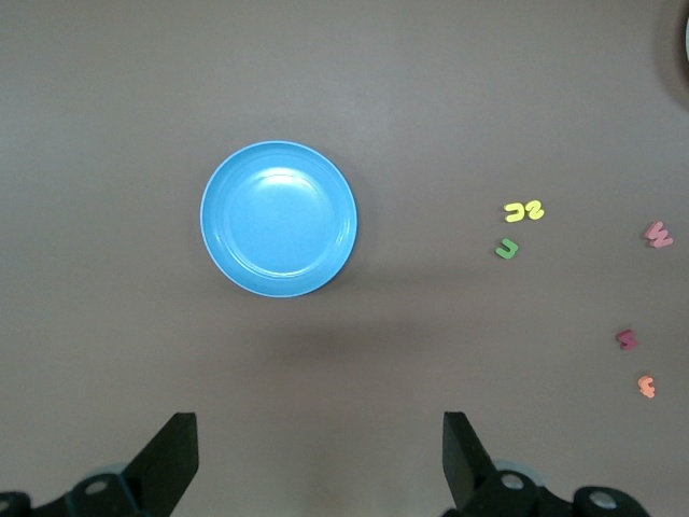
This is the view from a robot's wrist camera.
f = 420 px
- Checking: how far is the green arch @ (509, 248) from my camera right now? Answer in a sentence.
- The green arch @ (509, 248) lies at roughly 55.2 centimetres from the camera.
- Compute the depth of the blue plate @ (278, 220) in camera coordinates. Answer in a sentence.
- The blue plate @ (278, 220) sits 54.3 centimetres from the camera.
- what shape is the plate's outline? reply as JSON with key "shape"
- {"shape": "round"}
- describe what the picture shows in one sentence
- A top-down view of a blue plate and several small colourful letter- or number-like pieces on a plain surface, with dark gripper fingers at the bottom edge.
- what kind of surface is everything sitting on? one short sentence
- It's a plain, smooth grey-brown surface.
